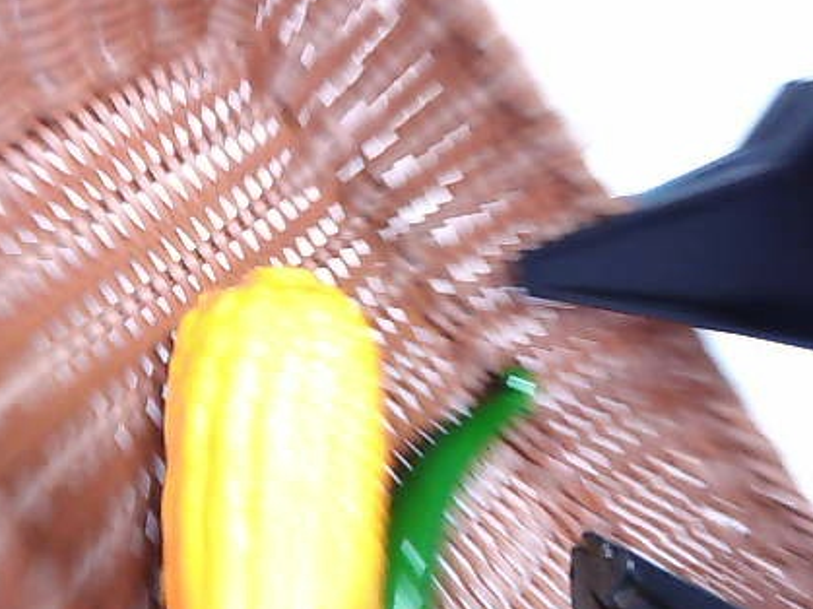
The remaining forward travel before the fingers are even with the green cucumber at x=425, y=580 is 3.4 in.
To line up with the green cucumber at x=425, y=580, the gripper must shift right.
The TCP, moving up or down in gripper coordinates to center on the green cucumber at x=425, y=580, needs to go 2.2 in down.
